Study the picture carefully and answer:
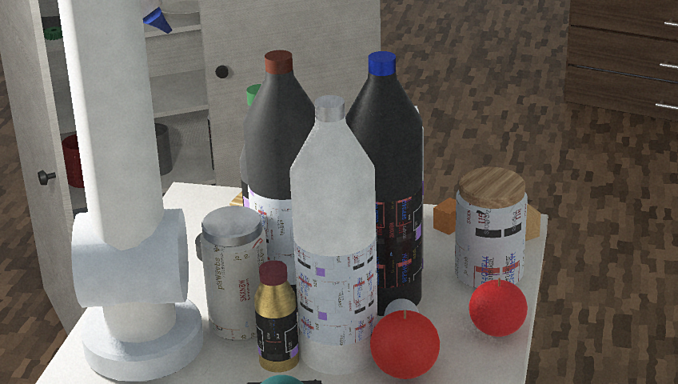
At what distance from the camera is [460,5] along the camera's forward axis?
4.040 meters

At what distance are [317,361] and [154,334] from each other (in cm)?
18.1

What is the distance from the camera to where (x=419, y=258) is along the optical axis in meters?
1.419

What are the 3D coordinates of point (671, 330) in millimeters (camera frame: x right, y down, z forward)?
(673, 281, 2467)

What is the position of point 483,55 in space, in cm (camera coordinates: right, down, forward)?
(43.6, -41.2, 367.9)

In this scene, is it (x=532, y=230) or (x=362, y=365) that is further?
(x=532, y=230)

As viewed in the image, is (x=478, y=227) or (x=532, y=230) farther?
(x=532, y=230)

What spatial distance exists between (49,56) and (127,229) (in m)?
1.441

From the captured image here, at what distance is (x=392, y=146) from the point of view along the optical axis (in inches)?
51.87

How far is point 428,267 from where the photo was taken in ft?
4.971

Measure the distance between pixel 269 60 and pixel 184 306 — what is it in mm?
304

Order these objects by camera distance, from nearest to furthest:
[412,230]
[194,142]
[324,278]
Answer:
[324,278]
[412,230]
[194,142]

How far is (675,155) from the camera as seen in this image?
3.102m

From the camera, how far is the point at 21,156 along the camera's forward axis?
8.099ft

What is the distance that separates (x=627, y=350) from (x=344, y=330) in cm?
125.6

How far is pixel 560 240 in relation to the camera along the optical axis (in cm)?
277.3

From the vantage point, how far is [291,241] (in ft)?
4.563
